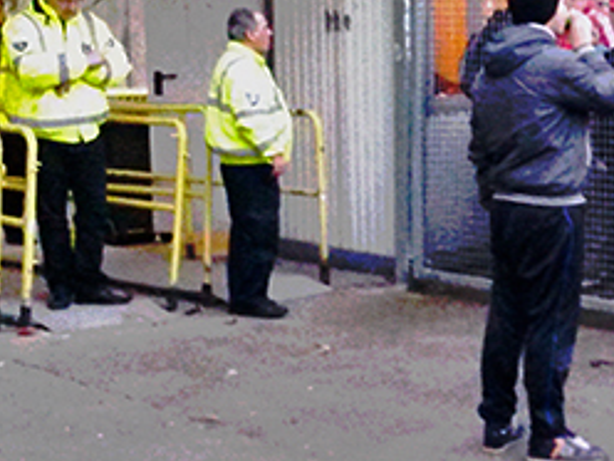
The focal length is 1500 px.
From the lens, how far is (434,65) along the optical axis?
8401 mm

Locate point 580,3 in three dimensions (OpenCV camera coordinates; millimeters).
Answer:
(1348, -1124, 7297)

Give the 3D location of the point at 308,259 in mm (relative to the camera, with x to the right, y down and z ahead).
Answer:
(16, 178, 9540)

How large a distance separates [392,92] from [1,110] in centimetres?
253

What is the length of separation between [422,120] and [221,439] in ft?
9.81

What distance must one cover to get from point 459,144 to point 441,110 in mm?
229

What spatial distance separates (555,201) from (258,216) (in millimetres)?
2972

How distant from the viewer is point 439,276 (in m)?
8.47

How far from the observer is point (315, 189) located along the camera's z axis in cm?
930

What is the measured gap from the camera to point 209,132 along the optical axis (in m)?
8.05

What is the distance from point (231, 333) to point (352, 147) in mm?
1688

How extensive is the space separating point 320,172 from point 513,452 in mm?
3207

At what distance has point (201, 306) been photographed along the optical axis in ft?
27.6

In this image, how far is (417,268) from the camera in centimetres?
864

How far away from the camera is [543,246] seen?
17.3ft

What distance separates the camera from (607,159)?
736cm

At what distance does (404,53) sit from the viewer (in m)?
8.36

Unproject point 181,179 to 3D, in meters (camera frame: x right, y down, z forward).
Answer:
(-0.67, -0.28, 8.46)
